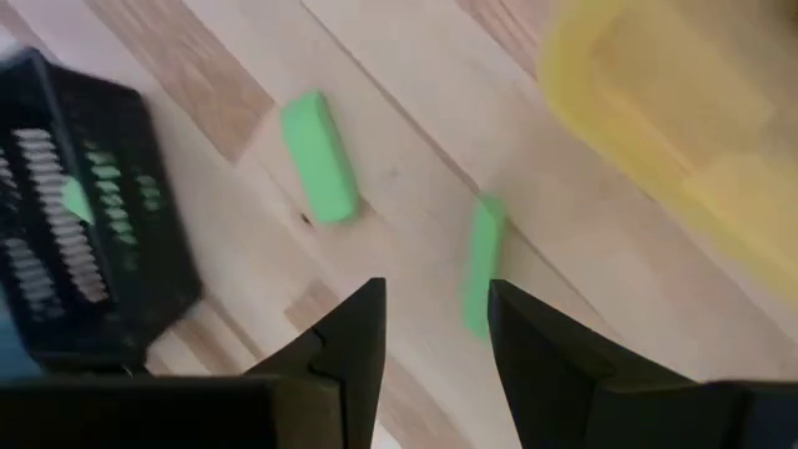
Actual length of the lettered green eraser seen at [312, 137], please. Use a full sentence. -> Measured end to end, the lettered green eraser seen at [312, 137] is approximately 6.0 centimeters.
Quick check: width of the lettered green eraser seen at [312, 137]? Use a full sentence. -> The lettered green eraser seen at [312, 137] measures 2.4 centimeters across.
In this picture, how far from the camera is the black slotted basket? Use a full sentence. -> The estimated depth of the black slotted basket from the camera is 26.2 centimeters.
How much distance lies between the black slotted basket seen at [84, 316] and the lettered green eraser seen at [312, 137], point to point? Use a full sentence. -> The lettered green eraser seen at [312, 137] lies at a distance from the black slotted basket seen at [84, 316] of about 21.1 centimeters.
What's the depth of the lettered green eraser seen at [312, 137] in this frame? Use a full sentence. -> By my estimate, the lettered green eraser seen at [312, 137] is 18.1 centimeters from the camera.
